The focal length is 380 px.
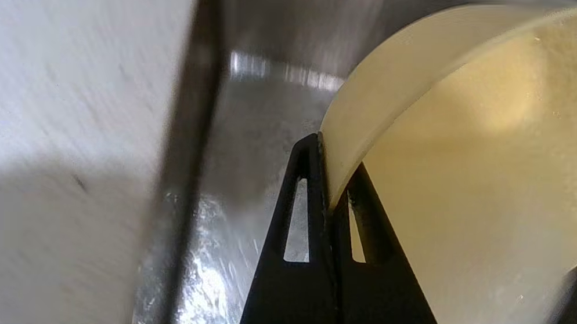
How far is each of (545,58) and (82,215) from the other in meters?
0.229

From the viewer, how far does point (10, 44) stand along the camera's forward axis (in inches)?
8.72

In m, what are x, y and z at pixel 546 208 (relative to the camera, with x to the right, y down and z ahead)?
(0.106, 0.019, 0.154)

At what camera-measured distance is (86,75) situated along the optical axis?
22.7 cm

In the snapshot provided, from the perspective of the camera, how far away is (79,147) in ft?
0.712

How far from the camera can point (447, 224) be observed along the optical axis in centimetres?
16.5

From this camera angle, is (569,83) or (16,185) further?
(16,185)

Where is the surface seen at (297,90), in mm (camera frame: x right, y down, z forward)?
(11, -86, 461)

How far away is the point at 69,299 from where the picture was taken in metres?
0.199

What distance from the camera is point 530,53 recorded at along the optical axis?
0.449 feet

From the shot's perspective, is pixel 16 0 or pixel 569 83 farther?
pixel 16 0

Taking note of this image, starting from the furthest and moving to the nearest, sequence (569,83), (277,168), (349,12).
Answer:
(277,168)
(349,12)
(569,83)

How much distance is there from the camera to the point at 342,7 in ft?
1.076

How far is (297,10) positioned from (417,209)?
0.244m

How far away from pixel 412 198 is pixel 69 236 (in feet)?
0.593

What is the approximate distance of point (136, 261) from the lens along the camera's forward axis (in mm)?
208

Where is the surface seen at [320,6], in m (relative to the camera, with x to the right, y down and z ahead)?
(0.028, -0.137, 0.332)

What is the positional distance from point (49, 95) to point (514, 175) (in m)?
0.249

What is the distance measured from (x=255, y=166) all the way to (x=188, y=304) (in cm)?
17.0

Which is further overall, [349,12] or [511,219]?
[349,12]

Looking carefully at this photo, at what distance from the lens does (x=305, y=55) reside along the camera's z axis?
0.413m

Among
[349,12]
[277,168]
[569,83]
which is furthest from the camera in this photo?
[277,168]

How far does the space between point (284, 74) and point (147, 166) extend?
0.894ft
